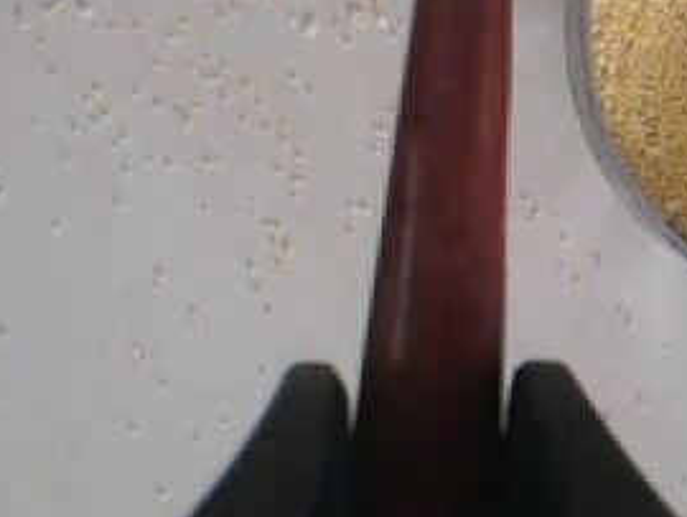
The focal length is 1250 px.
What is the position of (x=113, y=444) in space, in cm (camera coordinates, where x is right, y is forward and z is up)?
(-6.1, 34.9, -4.9)

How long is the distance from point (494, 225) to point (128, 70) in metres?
0.24

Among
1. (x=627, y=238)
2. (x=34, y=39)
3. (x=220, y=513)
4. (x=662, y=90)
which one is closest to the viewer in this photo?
(x=220, y=513)

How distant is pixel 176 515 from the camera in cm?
35.4

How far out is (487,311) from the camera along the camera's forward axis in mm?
110

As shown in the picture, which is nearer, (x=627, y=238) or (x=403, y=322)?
(x=403, y=322)

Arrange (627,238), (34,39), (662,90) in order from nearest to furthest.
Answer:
1. (662,90)
2. (34,39)
3. (627,238)

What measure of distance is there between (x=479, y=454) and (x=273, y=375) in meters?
0.24

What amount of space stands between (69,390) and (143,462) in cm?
2.8

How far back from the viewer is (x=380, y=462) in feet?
0.35

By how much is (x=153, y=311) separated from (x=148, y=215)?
2.6 centimetres

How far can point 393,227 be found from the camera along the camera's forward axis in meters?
0.11

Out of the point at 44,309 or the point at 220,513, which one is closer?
the point at 220,513

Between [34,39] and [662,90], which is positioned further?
[34,39]

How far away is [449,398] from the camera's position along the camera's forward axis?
0.11 meters

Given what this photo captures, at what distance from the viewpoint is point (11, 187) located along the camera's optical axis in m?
0.33

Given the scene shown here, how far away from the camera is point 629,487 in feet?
0.31

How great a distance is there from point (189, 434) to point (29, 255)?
6.4 centimetres

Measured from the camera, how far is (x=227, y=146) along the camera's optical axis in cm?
33.7

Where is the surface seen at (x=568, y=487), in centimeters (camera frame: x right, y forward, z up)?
(1.7, 9.4, -1.7)

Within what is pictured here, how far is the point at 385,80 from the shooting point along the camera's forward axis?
13.30 inches

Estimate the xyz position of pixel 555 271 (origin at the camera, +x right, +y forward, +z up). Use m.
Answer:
(0.060, 0.351, -0.004)
